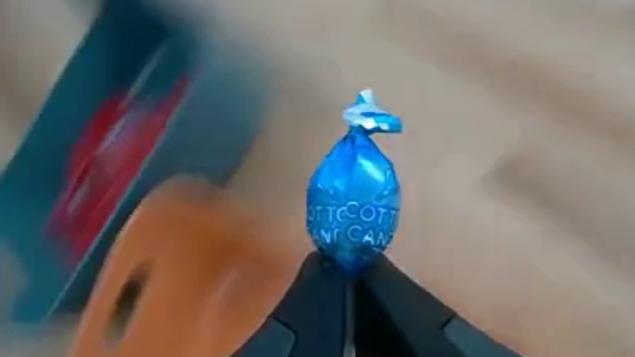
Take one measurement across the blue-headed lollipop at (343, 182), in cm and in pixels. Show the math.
Real size ≈ 1.7 cm
Opposite edges: (310, 182), (399, 184)
Size in the image = √((399 − 310)² + (184 − 182)²) = 89 px
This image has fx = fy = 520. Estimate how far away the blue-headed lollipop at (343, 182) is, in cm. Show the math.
Depth = focal length × real size / size in the image = 520 × 1.7 / 89 = 9.9 cm
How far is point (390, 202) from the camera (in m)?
0.10
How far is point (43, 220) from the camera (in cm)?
37.1
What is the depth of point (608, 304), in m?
0.22
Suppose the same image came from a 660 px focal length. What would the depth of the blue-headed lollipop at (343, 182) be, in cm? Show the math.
Depth = focal length × real size / size in the image = 660 × 1.7 / 89 = 12.6 cm
